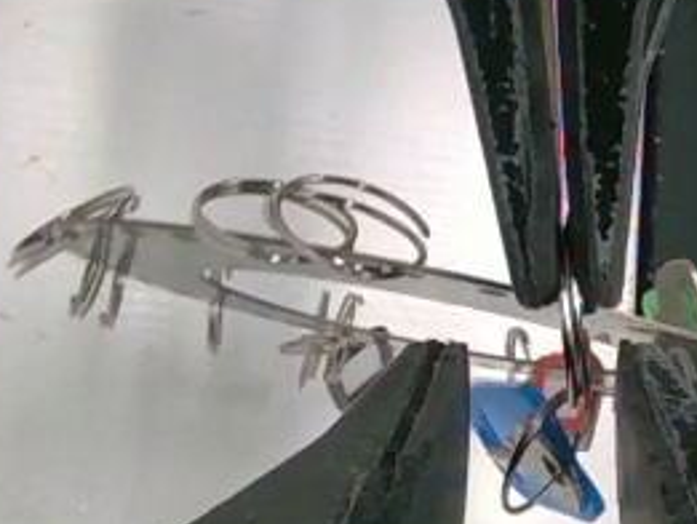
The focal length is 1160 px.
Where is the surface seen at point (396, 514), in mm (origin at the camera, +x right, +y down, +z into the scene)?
(4, 19, 89)

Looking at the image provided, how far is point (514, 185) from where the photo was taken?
130 mm

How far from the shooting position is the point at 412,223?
1.364 feet

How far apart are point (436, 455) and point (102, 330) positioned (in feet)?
0.991

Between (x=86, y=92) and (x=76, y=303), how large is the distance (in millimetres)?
70

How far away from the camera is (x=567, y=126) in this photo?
0.125 meters

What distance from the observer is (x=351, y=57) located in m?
0.420

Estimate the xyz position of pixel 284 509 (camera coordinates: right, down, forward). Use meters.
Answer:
(-0.005, 0.019, 0.092)

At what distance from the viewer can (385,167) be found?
41.9cm

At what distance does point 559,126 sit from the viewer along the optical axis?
0.125 meters

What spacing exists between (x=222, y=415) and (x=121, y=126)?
0.335 feet

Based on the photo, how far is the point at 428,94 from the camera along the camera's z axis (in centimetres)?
42.4

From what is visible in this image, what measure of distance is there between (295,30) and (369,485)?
337mm

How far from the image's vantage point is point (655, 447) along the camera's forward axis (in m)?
0.104

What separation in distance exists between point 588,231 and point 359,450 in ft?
0.139

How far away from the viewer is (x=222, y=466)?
401 millimetres

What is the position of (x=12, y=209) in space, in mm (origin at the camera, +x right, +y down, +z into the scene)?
(-106, -17, 398)
